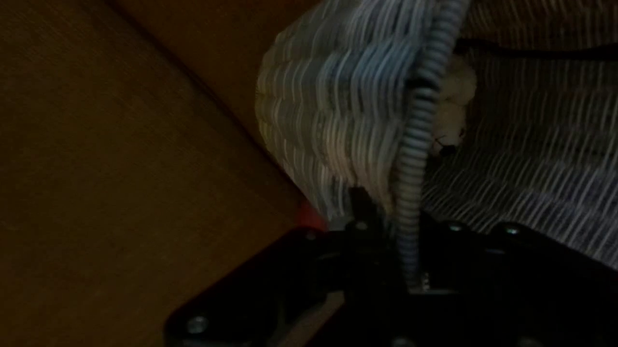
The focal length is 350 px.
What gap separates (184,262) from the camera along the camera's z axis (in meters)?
0.53

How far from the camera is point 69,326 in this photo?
51.2 cm

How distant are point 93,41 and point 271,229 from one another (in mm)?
331

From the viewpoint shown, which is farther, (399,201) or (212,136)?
(212,136)

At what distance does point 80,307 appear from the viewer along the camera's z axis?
0.50m

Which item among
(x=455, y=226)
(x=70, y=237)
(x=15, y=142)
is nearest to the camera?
(x=455, y=226)

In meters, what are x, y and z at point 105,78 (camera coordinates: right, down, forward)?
(-0.222, -0.105, 0.383)

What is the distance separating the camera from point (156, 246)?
1.637ft

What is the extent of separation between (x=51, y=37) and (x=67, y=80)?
0.04m

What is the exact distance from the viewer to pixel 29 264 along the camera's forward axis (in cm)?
45.0

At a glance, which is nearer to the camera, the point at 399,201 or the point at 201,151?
the point at 399,201

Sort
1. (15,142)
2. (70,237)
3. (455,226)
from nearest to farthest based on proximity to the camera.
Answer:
(455,226), (15,142), (70,237)

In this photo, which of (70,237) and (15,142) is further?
(70,237)

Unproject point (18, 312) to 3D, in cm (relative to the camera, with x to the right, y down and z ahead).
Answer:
(-39.2, 18.4, 47.5)

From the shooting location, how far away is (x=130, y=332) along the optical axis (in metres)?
0.55

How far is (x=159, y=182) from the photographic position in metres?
0.46

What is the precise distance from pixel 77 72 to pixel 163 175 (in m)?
0.15

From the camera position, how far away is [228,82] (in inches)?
16.69

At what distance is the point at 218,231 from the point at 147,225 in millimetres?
96

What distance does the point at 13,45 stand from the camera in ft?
1.13

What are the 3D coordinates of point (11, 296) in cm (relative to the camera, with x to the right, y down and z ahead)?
(-38.9, 15.9, 46.2)

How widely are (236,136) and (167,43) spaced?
0.13 m

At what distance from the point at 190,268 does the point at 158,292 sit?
0.203ft
